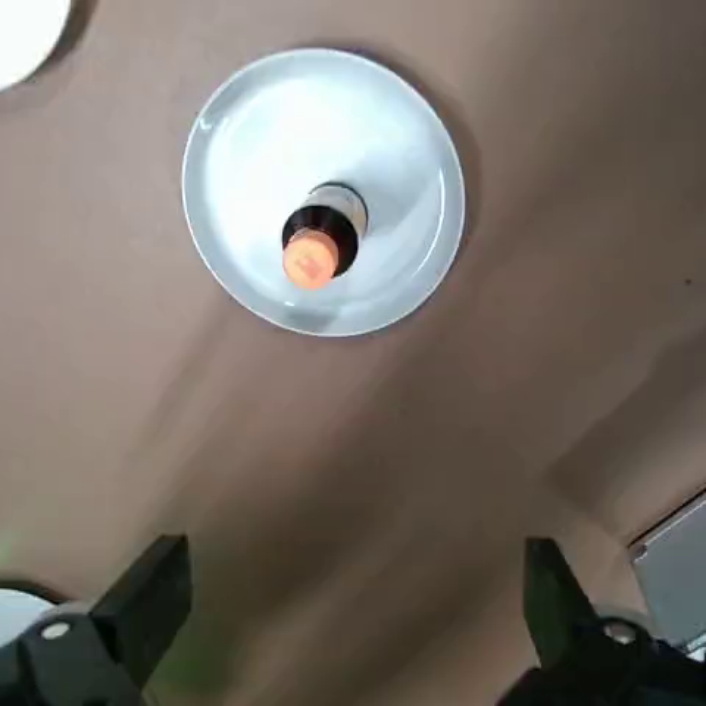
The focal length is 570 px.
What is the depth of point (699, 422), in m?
0.453
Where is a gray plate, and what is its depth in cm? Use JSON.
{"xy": [389, 162], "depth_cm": 36.7}
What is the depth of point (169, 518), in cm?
54.8
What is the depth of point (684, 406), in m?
0.446
